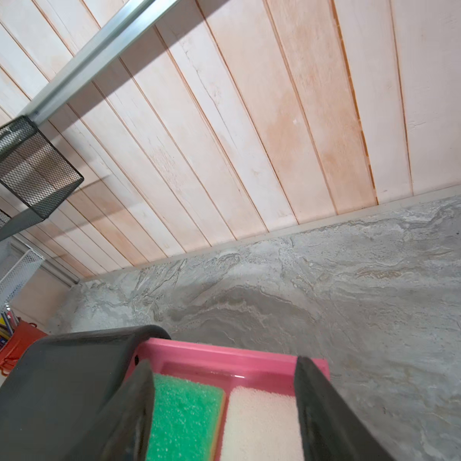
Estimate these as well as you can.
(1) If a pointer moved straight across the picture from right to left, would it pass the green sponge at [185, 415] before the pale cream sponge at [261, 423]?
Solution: no
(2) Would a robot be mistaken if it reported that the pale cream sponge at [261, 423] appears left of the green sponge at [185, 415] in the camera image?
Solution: yes
